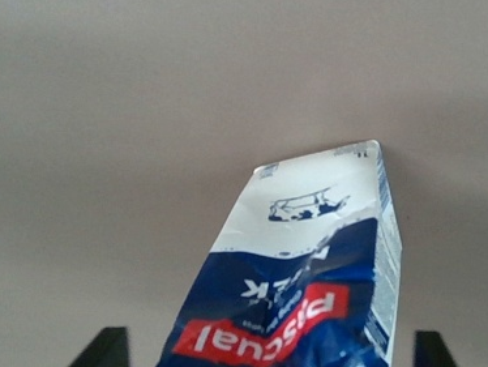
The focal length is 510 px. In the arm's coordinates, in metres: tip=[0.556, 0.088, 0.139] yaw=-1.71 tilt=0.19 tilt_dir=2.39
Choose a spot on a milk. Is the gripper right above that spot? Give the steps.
Milk: pixel (294, 303)
Spot straight below the gripper: (316, 195)
Offset right in the image ≈ 0.006 m, after correcting for the viewing angle (in raw pixels, the point is left of the landing spot)
Offset up in the image ≈ 0.019 m, after correcting for the viewing angle (in raw pixels, the point is below the landing spot)
Image right, in the arm's axes = (cos(yaw), sin(yaw)) = (cos(-1.71), sin(-1.71)) = (-0.139, -0.990)
Image up, in the arm's axes = (-sin(yaw), cos(yaw)) = (0.990, -0.139)
Move = offset right · image right + offset up · image up = 0.006 · (-0.139, -0.990) + 0.019 · (0.990, -0.139) = (0.018, -0.009) m
Target = tip + move = (0.556, 0.088) + (0.018, -0.009) = (0.574, 0.079) m
Distance to move = √(0.018² + (-0.009)²) = 0.02012 m
Lined up (within 0.02 m)? 0.02012 ≥ 0.02, so no
